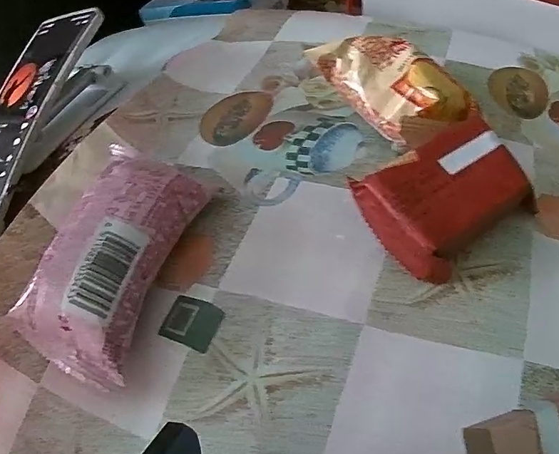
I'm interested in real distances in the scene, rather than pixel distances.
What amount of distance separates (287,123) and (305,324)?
0.410 ft

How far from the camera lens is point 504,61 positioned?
0.253 metres

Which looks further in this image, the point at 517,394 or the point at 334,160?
the point at 334,160

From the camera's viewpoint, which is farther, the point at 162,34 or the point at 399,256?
the point at 162,34

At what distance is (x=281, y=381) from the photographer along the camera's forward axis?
146 millimetres

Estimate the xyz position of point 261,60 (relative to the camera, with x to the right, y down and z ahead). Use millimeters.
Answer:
(-17, -116, 291)

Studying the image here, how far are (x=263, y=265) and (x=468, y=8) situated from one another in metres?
0.276

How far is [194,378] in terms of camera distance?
0.153 metres

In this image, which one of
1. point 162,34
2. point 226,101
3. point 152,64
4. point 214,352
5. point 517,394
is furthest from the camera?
point 162,34

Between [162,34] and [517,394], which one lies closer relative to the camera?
[517,394]

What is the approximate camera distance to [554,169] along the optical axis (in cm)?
19.6

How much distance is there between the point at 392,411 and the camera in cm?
13.2

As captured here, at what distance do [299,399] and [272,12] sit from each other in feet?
0.996

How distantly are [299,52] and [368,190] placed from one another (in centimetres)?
16.7

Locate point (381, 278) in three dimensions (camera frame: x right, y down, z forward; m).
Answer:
(0.040, 0.020, 0.167)

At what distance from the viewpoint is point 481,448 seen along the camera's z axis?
0.384 feet

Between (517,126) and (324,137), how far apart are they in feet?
0.358

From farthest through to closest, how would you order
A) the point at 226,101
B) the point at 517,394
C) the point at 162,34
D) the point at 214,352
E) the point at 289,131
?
the point at 162,34
the point at 226,101
the point at 289,131
the point at 214,352
the point at 517,394

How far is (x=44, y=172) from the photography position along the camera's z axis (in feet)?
0.852

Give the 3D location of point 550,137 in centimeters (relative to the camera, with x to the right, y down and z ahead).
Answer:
(14.8, -5.7, 21.1)

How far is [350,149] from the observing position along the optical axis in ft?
0.723

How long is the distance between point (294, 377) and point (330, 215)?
75 mm

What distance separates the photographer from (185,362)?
0.519 ft
